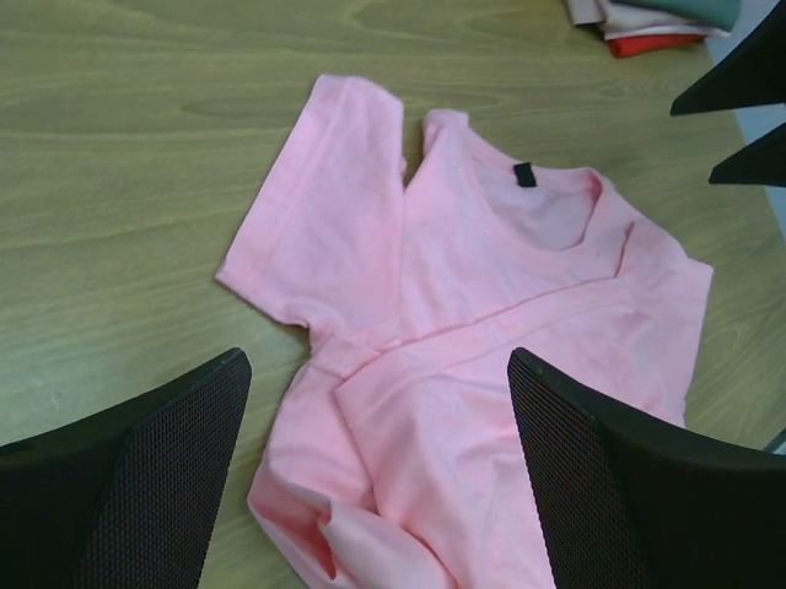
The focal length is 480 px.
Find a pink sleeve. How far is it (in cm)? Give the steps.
Pixel: (312, 258)
Edge pixels: (268, 175), (398, 243)
Span in pixels = sqrt((398 - 268)^2 + (243 - 175)^2) = 147 px
Actual span: about 8.9 cm
Distance = focal length * actual span / span in pixels = 480 * 8.9 / 147 = 29.1 cm
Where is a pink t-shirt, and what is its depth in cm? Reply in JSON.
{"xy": [391, 484], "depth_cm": 26.5}
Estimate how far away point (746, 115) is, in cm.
63.6
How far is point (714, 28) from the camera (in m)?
0.57
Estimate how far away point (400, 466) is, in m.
0.26
